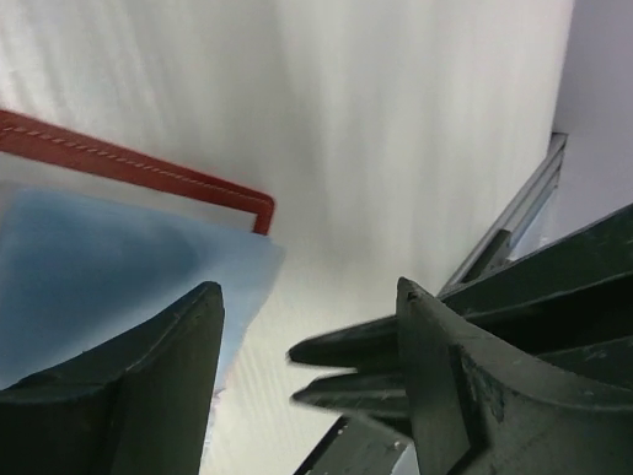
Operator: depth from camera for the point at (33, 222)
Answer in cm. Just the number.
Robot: 11.2
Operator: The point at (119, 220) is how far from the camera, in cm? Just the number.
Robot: 12.9
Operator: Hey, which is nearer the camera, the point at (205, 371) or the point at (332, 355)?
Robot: point at (205, 371)
